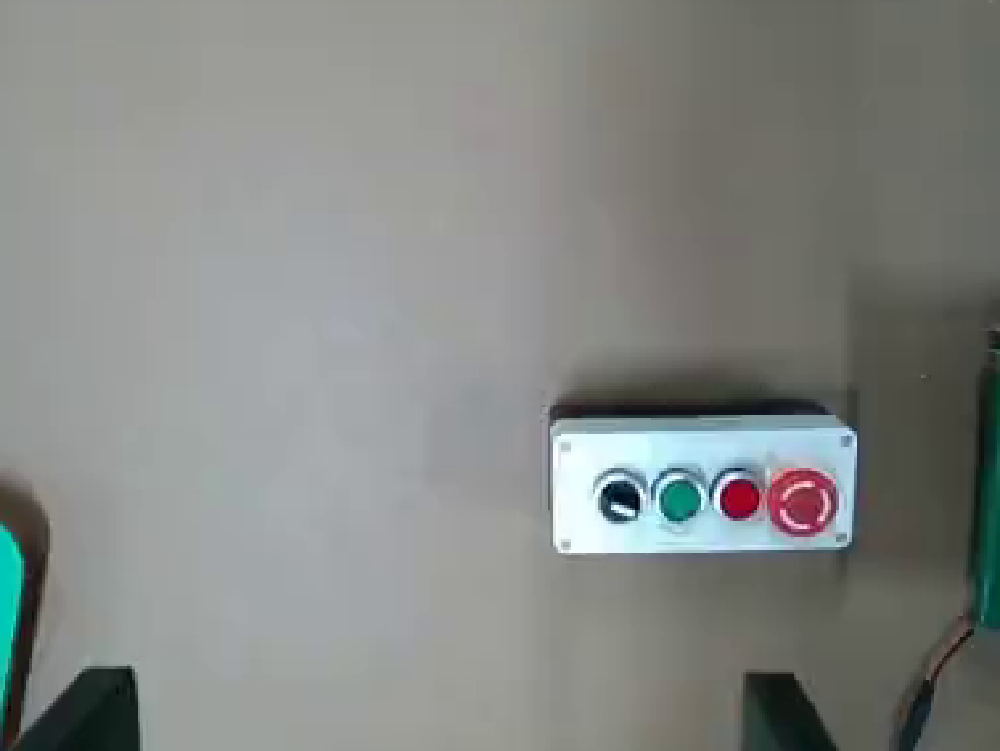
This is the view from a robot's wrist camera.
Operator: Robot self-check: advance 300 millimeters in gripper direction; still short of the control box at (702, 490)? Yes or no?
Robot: Yes.
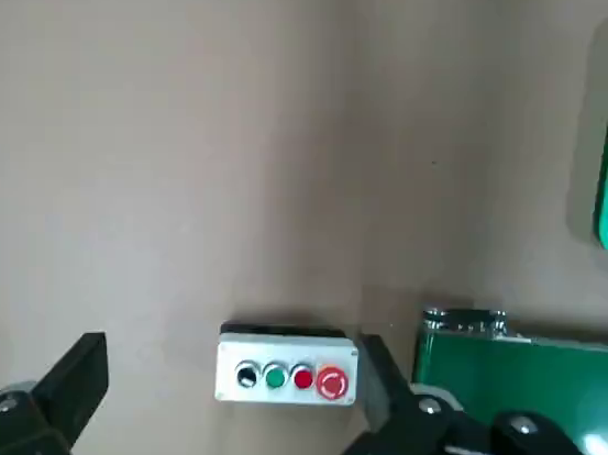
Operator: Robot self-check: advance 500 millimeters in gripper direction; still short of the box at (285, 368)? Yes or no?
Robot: No.
